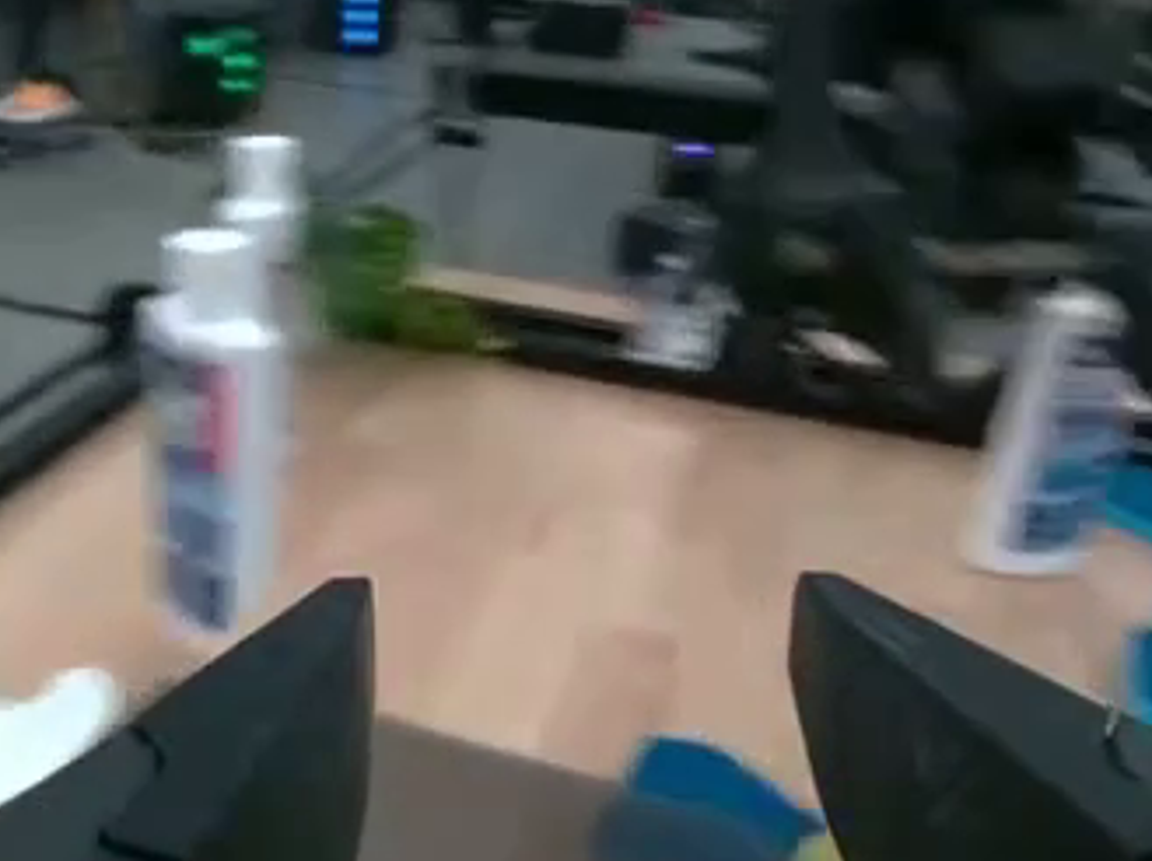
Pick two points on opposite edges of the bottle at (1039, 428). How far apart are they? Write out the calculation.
True size ≈ 6.9 cm
Edge pixels: (994, 414), (1121, 456)
Size in the image = sqrt((1121 - 994)^2 + (456 - 414)^2) = 134 px
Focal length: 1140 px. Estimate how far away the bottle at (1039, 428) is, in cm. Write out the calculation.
Distance from the camera = focal length * true size / size in the image = 1140 * 6.9 / 134 = 58.7 cm
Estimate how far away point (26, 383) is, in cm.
265.7
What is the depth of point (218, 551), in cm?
45.4
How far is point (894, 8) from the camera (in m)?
0.491
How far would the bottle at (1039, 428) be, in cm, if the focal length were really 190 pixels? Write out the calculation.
Distance from the camera = focal length * true size / size in the image = 190 * 6.9 / 134 = 9.8 cm
